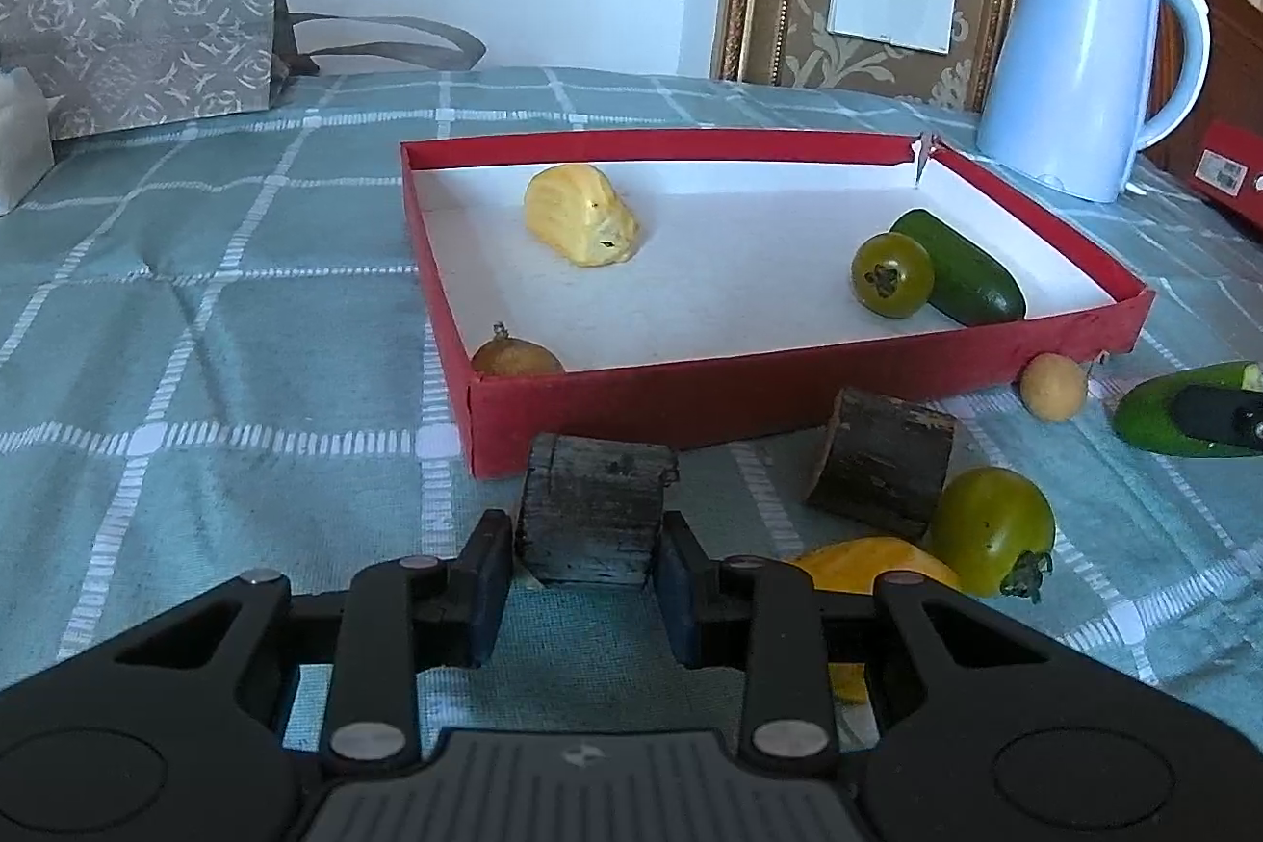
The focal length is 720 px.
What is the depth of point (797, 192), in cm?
38.1
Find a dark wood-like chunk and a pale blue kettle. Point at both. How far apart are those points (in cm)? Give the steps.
Dark wood-like chunk: at (594, 511), depth ≈ 14.0 cm
Pale blue kettle: at (1080, 68), depth ≈ 46.6 cm
Gap in the image plane ≈ 50.2 cm
Depth gap = 46.6 - 14.0 = 32.6 cm
Distance = √(gap in the image plane² + depth gap²) = √(50.2² + 32.6²) = 59.9 cm
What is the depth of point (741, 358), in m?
0.188
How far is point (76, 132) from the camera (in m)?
0.390
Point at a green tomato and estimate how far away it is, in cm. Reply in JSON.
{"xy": [892, 275], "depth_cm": 26.2}
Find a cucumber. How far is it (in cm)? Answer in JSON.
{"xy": [960, 266], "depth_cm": 27.4}
